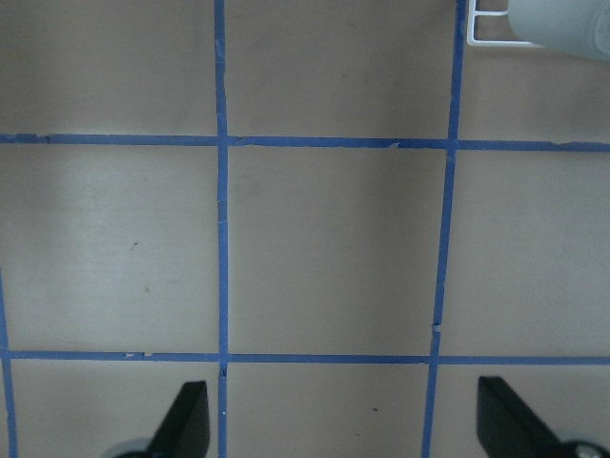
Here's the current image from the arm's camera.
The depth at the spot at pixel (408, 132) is 46.0cm.
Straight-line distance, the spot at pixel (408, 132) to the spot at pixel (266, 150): 14.8cm.
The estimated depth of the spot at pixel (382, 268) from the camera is 48.5cm.
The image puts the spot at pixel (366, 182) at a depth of 46.8cm.
